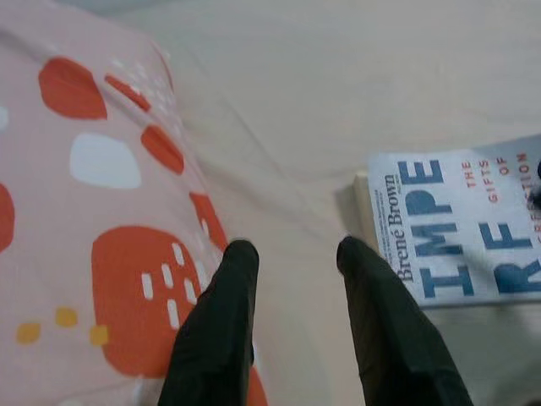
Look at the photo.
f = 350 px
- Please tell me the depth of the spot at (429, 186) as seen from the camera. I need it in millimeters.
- About 334 mm.
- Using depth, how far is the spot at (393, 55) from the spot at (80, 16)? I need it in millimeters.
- About 442 mm.
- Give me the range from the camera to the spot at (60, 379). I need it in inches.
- About 5.3 in.
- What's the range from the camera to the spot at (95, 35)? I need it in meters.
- About 0.380 m.
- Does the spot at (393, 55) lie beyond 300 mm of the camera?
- Yep.
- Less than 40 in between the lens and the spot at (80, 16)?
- Yep.
